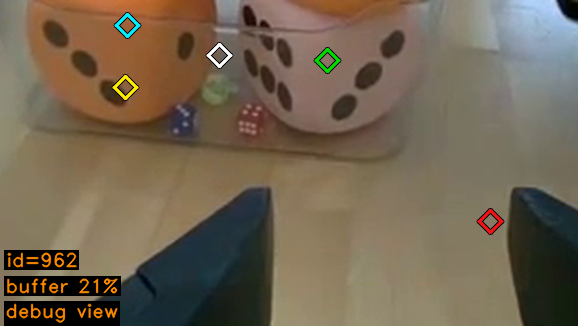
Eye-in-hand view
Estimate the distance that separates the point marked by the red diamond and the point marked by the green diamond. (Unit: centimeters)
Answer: 11.6 cm
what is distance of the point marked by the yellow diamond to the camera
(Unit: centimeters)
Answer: 36.8 cm
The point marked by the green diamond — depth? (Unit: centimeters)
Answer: 35.0 cm
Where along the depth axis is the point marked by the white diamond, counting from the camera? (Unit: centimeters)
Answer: 36.4 cm
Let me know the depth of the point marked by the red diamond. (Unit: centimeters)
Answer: 33.6 cm
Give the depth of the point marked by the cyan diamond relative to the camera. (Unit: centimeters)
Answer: 34.5 cm
